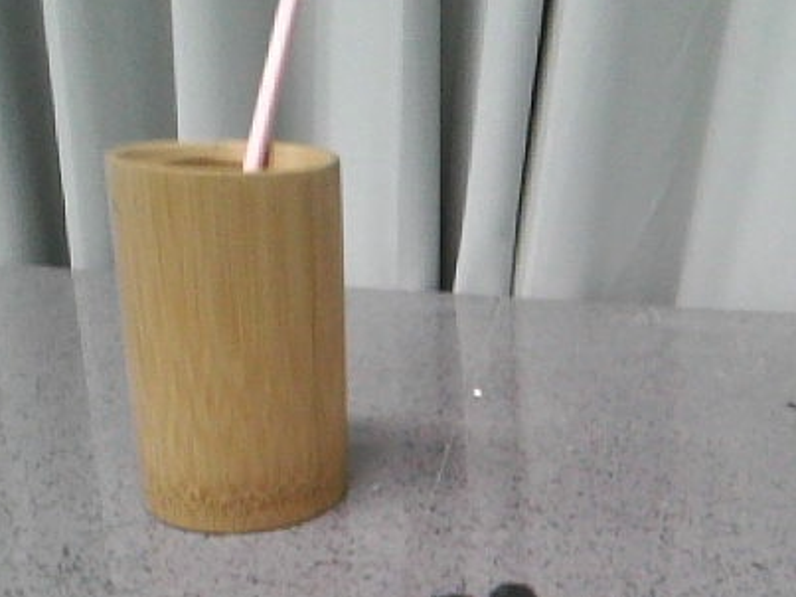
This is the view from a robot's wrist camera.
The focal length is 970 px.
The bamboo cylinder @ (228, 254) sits 31.2 cm from the camera.
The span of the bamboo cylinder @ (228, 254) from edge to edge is 7.4 cm.
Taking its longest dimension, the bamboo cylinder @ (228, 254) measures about 14.9 cm.
